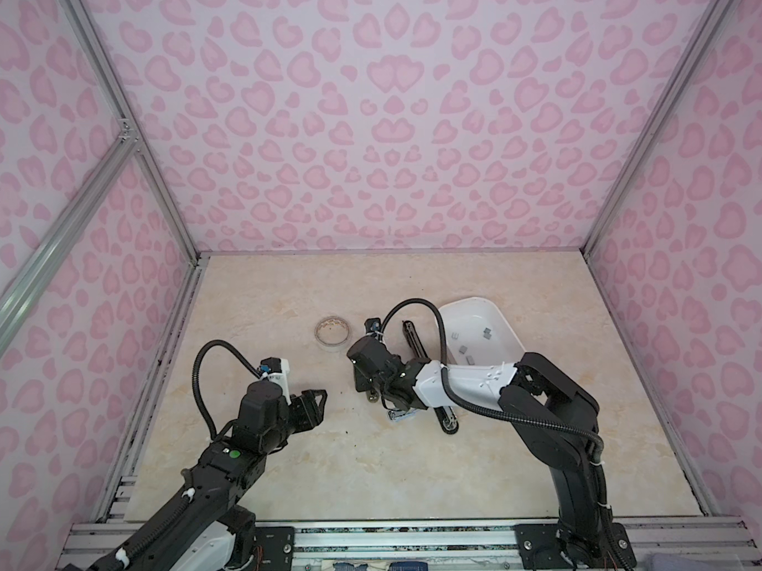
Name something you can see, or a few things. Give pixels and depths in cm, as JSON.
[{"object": "clear tape roll", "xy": [331, 330], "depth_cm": 105.6}]
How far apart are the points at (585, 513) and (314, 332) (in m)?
0.663
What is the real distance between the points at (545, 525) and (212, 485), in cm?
60.4
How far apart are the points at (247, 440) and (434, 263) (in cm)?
74.8
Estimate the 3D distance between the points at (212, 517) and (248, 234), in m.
0.823
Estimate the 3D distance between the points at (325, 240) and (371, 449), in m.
0.621
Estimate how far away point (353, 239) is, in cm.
123.3
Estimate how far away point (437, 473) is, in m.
0.837
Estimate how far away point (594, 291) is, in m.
1.141
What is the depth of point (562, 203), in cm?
114.3
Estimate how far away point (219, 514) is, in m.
0.569
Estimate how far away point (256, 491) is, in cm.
82.3
